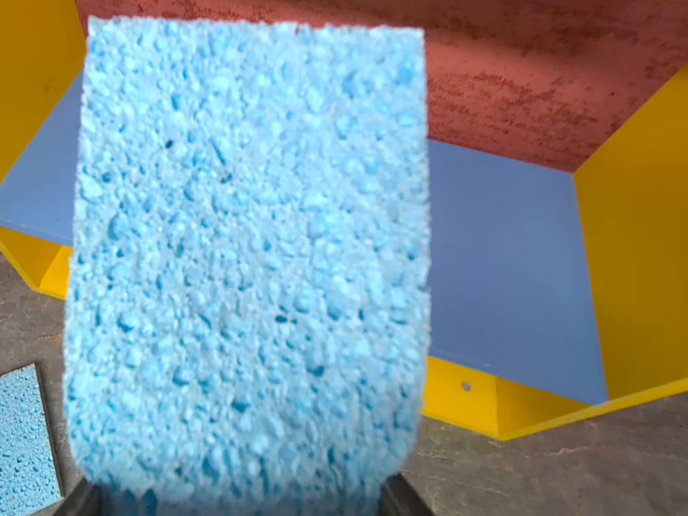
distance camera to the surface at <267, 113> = 8.6 centimeters.
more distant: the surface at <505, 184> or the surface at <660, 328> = The surface at <505, 184>.
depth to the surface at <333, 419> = 8.7 centimeters.
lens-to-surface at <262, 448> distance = 8.2 centimeters.
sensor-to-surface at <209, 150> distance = 8.2 centimeters.
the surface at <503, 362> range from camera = 34.2 centimeters.
